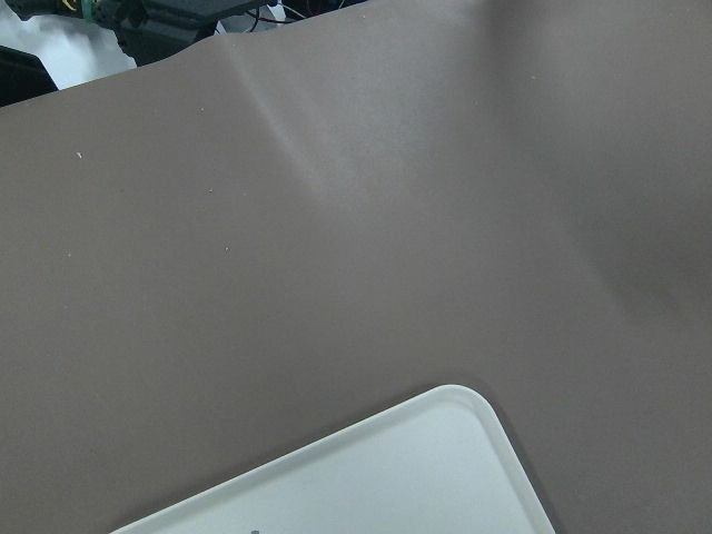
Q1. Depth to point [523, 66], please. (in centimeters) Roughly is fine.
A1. About 53 cm

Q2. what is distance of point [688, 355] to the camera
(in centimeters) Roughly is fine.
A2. About 43 cm

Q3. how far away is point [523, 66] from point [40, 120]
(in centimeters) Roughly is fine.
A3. About 47 cm

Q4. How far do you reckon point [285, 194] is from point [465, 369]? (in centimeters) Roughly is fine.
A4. About 21 cm

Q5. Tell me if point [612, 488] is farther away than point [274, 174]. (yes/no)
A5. No

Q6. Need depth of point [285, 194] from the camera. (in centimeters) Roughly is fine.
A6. About 45 cm

